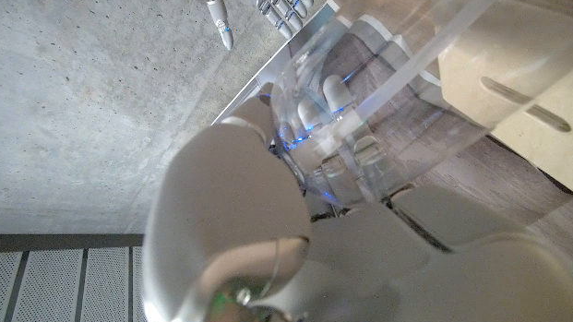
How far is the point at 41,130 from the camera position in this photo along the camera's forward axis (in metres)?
0.710

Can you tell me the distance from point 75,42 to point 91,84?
0.119m

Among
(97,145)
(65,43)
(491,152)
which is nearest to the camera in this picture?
(491,152)

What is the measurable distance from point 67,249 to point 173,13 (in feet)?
3.889

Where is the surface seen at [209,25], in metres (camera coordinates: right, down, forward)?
(-0.262, -0.424, 0.722)

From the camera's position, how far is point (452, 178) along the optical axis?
42.4cm

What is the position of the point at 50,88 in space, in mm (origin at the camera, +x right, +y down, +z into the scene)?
(-739, -208, 648)

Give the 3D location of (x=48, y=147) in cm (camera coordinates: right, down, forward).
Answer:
(-88.0, -4.5, 75.4)

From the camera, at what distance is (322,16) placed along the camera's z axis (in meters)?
0.706

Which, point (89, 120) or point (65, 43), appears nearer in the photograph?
point (65, 43)

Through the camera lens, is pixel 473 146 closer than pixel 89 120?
Yes

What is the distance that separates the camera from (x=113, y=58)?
668 millimetres

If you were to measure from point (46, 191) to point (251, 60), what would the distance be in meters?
1.005

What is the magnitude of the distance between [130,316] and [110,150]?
77.8cm

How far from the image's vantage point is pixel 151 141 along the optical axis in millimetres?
913

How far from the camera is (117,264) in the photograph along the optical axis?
1.111 m

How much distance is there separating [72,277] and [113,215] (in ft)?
0.973

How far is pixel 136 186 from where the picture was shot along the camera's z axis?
3.407ft

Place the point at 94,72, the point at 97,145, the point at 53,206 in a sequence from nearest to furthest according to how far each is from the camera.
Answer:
the point at 94,72
the point at 97,145
the point at 53,206

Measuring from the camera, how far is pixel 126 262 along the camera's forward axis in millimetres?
1148

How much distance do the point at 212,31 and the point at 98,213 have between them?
3.402ft

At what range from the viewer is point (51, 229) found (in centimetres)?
98.8

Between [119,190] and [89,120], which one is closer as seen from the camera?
[89,120]
